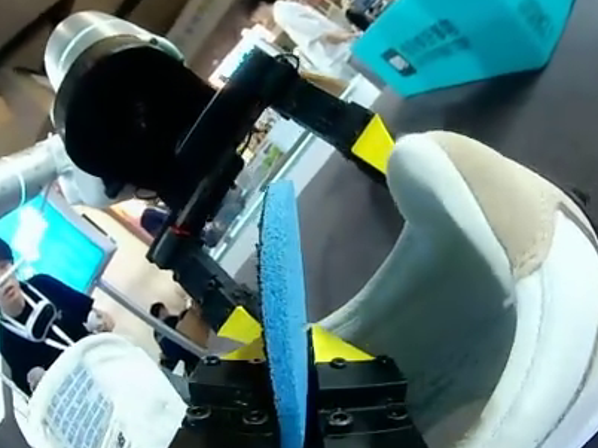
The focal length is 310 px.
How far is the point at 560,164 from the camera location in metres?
0.15

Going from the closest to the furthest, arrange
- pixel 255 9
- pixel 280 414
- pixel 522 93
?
pixel 280 414, pixel 522 93, pixel 255 9

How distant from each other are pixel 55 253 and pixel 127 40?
148.7 centimetres

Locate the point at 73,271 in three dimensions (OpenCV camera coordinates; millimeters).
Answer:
(-1038, 230, 1162)

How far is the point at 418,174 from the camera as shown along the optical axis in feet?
0.25

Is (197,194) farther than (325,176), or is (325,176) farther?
(325,176)

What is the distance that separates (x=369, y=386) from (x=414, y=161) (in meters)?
0.06

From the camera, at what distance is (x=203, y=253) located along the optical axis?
168mm

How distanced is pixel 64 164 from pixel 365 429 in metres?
0.63

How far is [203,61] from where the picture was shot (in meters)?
5.61

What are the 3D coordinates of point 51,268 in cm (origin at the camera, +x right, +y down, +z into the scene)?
(-116.5, 22.3, 112.6)

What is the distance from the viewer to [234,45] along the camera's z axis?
5.57 meters

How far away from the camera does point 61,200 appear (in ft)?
3.92

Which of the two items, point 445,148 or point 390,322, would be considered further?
point 390,322

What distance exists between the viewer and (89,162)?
0.12m

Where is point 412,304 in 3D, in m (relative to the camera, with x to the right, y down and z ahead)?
(0.040, 0.029, 0.103)

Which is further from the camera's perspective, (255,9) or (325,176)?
(255,9)

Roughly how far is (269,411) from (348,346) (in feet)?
0.12

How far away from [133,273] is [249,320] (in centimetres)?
408.3

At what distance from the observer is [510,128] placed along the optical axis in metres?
0.22

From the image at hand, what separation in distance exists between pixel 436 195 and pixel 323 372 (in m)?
0.06

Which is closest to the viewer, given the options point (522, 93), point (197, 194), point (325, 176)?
point (197, 194)

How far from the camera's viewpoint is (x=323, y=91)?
14.2cm
